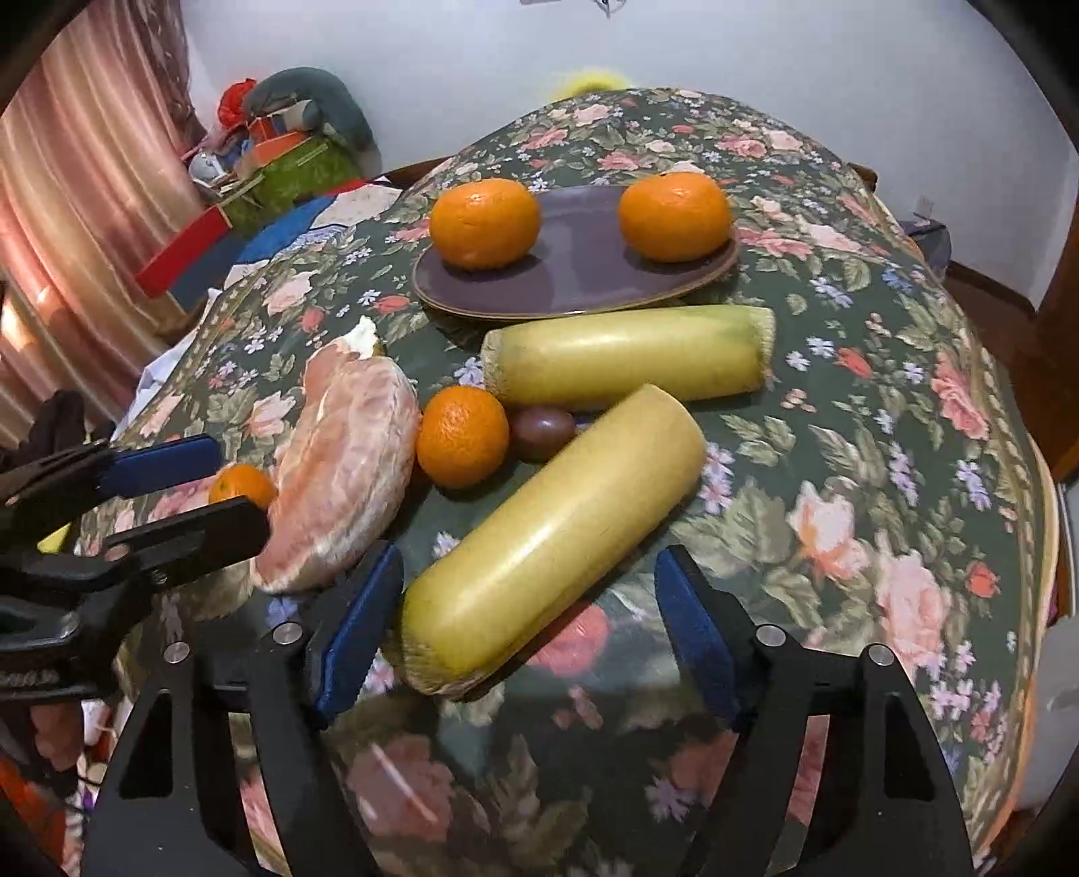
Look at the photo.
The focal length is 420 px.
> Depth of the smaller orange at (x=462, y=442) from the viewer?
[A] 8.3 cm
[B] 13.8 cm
B
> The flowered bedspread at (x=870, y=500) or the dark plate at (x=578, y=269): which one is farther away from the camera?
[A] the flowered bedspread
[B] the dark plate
B
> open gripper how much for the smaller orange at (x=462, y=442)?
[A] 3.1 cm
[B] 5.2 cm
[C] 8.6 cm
A
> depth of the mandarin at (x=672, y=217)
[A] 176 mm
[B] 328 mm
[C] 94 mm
A
